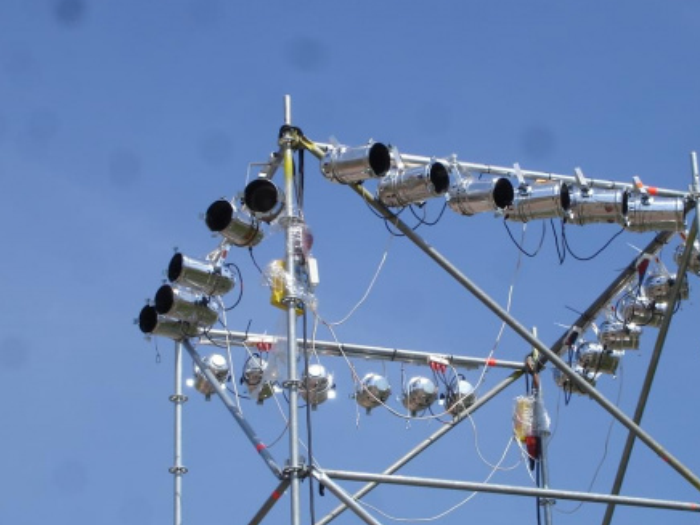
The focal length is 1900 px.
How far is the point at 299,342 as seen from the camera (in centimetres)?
2079

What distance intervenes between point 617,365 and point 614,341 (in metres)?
0.38

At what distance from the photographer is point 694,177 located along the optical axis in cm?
1956

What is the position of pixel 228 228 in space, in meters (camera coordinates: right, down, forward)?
(-1.22, -0.34, 19.12)

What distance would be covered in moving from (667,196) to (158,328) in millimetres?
5595

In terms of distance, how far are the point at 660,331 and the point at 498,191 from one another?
226 cm

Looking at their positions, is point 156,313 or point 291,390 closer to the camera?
point 291,390

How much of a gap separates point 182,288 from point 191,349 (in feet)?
2.41

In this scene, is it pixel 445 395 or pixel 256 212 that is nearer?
pixel 256 212

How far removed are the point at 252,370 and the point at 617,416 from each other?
5013 millimetres

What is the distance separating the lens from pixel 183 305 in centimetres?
2033

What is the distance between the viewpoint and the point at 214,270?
20.2 metres

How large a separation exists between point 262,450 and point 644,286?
5339 mm

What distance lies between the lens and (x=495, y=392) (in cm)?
2234

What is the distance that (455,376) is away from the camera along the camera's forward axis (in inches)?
899

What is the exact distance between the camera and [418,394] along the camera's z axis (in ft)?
74.1

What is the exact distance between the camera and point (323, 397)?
2212cm

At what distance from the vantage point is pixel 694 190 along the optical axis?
19.5 m

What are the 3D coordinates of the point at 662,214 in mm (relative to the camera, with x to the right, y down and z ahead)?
(3206, -494, 19534)

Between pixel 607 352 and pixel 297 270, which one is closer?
pixel 297 270

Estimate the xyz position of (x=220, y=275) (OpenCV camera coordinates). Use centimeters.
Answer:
(-138, 14, 2026)
